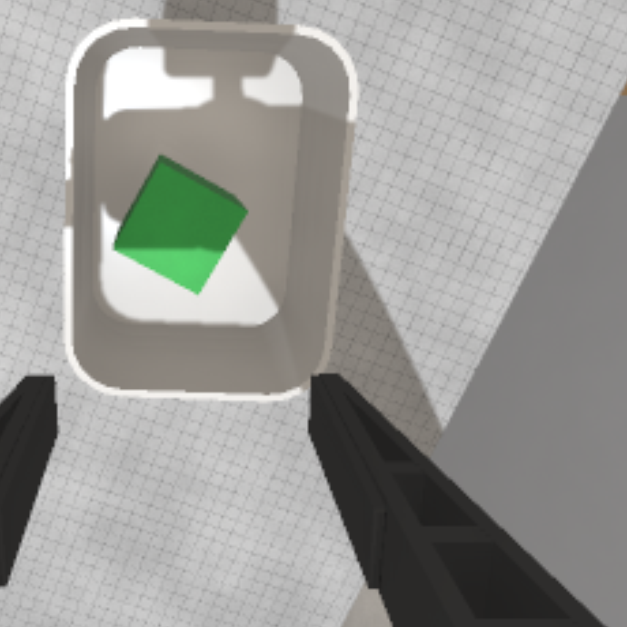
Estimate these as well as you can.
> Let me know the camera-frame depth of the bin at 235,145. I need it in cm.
roughly 32 cm
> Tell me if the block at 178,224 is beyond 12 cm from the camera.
yes
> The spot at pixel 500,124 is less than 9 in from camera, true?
no
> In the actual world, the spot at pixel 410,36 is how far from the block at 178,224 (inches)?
roughly 7 in
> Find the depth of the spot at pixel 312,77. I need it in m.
roughly 0.30 m
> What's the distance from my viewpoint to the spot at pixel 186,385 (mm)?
roughly 282 mm
